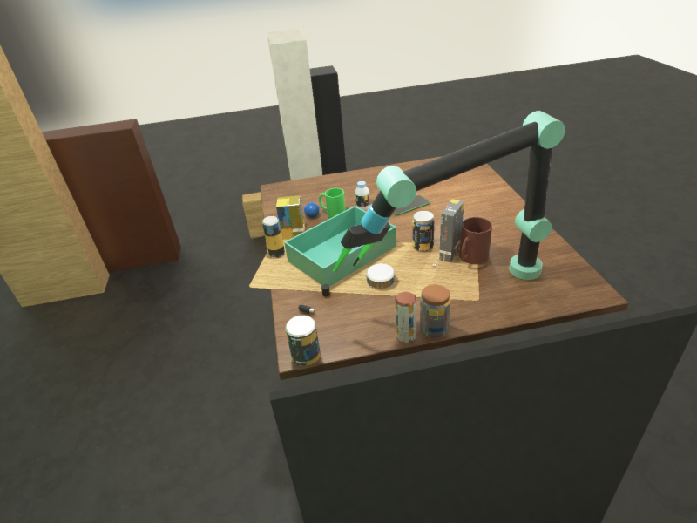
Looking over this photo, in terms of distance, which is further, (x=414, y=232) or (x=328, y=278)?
(x=414, y=232)

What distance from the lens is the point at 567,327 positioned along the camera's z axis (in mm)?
2469

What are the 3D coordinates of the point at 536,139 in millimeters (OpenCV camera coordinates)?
(445, -288, 1147)

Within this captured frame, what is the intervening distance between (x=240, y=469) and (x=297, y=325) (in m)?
1.114

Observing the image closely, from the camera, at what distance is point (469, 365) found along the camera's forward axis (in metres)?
1.028

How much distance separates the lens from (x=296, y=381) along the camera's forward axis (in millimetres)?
2326

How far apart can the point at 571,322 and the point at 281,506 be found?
166.5cm

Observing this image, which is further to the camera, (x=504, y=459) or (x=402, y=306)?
(x=504, y=459)

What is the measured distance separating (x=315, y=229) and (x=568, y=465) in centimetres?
102.6

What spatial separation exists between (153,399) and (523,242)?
6.055 ft

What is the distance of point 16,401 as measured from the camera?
7.753 feet

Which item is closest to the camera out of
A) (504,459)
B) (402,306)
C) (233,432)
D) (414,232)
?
(402,306)

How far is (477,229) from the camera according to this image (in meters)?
1.508

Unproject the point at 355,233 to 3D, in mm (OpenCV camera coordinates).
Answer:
(15, -65, 1109)

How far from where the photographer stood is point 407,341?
123.8 cm

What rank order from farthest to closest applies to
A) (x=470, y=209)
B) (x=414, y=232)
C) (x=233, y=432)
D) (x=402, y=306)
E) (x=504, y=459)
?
(x=233, y=432) > (x=470, y=209) > (x=414, y=232) > (x=504, y=459) > (x=402, y=306)

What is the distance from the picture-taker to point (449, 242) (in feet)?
4.785

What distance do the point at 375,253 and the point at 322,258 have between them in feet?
0.562

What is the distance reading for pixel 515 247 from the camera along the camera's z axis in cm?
153.7

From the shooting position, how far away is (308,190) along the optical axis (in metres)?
1.956

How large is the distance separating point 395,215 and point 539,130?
68.6 centimetres

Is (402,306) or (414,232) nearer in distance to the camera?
(402,306)

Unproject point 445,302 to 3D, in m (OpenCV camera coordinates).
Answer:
(0.238, 0.101, 1.186)
